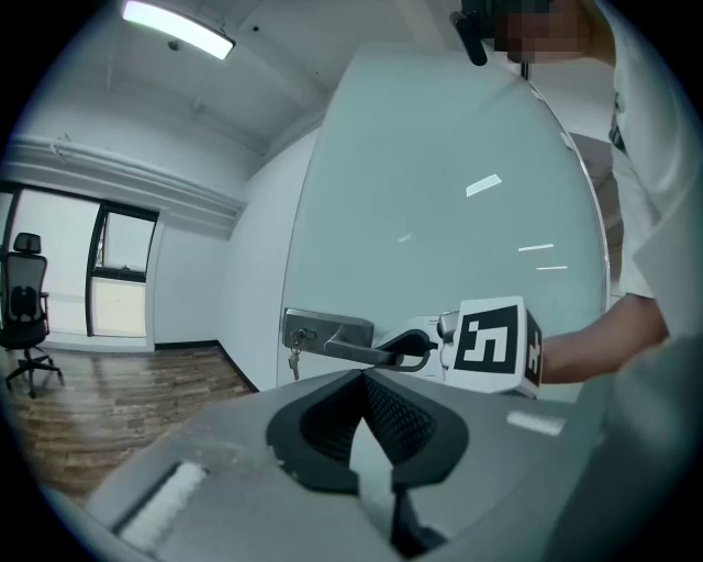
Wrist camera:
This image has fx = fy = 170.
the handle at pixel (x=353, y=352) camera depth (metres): 0.211
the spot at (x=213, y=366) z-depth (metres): 1.403
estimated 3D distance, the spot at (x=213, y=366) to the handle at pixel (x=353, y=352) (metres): 2.134
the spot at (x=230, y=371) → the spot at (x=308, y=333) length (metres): 1.944
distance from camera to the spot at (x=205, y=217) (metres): 1.574
